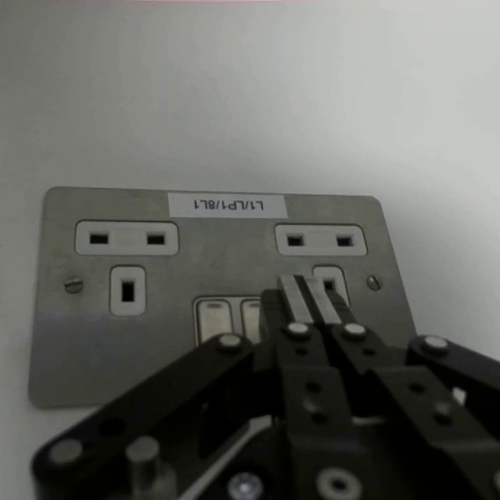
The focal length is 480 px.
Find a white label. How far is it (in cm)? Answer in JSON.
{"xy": [210, 205], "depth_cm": 20.2}
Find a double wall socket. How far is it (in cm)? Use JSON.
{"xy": [161, 261], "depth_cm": 18.7}
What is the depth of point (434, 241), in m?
0.21
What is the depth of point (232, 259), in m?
0.19
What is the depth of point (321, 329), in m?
0.13
